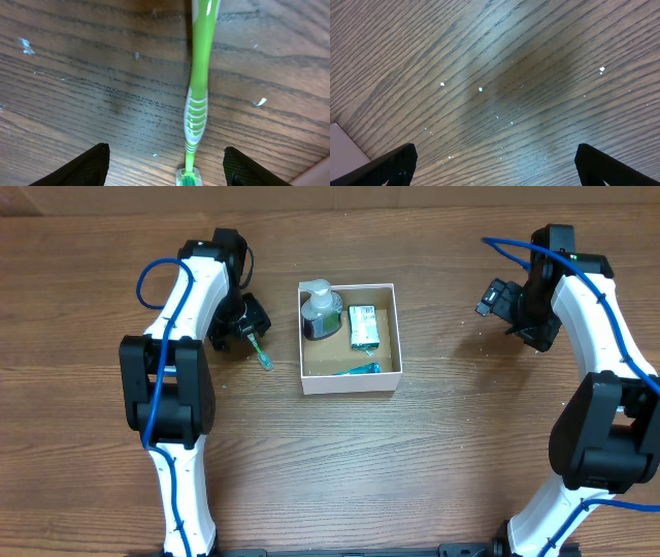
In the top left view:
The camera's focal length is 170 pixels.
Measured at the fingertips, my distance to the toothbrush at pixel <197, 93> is 4 centimetres.
